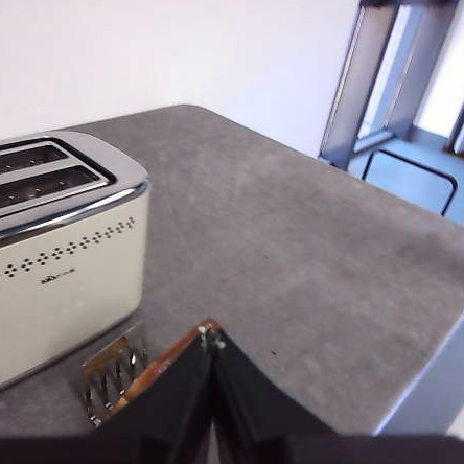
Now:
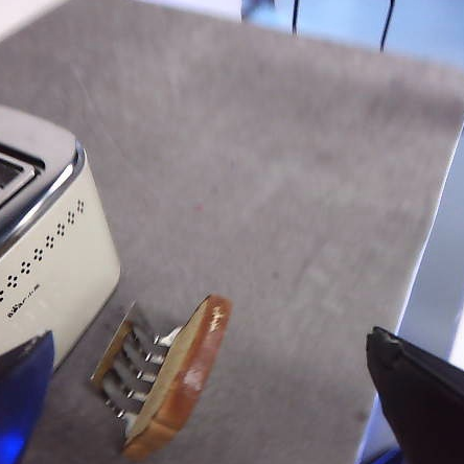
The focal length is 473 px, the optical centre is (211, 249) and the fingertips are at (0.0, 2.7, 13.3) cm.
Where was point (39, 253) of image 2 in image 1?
[85, 242]
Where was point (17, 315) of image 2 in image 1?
[48, 285]
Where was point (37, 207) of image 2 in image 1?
[96, 205]
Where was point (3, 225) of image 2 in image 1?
[66, 208]
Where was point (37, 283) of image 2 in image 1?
[73, 267]
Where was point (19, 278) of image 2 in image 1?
[63, 254]
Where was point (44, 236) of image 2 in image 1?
[94, 230]
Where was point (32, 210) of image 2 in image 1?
[92, 206]
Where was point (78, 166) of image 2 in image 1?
[140, 191]
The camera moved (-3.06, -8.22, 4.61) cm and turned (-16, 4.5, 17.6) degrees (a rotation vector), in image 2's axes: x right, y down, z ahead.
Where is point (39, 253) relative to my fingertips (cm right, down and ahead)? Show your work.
Same point in image 1: (85, 242)
Lens distortion: small
Corrected for the turn = (85, 242) rotated by (16, -4.5, -17.6) degrees = (23, 154)
Disparity in y = 154 − 253 = -99 px
Pixels from centre = 154 − 249 = -95 px
Depth = (focal length × move down − pixels from centre × move ahead) / disparity = (473 × (-8.22) − (-95) × 4.61) / (-99) = (-3888.06 − (-437.95)) / (-99) = -3450.11 / (-99) = 34.8 cm
Right of the camera = (x − centre x) × depth / focal length = (39 − 211) × 34.8 / 473 = -12.7 cm
Down from the camera = (y − centre y) × depth / focal length = (253 − 249) × 34.8 / 473 = 0.3 cm
From the fingertips = (right, down, depth) − fingertips = (-12.7, 0.3, 34.8) − (0.0, 2.7, 13.3) = (-12.7, -2.4, 21.5) cm
If I closed now, would that point be between the fingertips? no
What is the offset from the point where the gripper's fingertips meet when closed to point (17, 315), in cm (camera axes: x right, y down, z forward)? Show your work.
Same point in image 1: (48, 285)
Lens distortion: small
Corrected for the turn = (48, 285) rotated by (16, -4.5, -17.6) degrees = (4, 208)
Disparity in y = 208 − 315 = -107 px
Pixels from centre = 208 − 249 = -41 px
Depth = (focal length × move down − pixels from centre × move ahead) / disparity = (473 × (-8.22) − (-41) × 4.61) / (-107) = (-3888.06 − (-189.01)) / (-107) = -3699.05 / (-107) = 34.6 cm
Right of the camera = (x − centre x) × depth / focal length = (17 − 211) × 34.6 / 473 = -14.2 cm
Down from the camera = (y − centre y) × depth / focal length = (315 − 249) × 34.6 / 473 = 4.8 cm
From the fingertips = (right, down, depth) − fingertips = (-14.2, 4.8, 34.6) − (0.0, 2.7, 13.3) = (-14.2, 2.1, 21.3) cm
If I closed now, would that point be between the fingertips? no
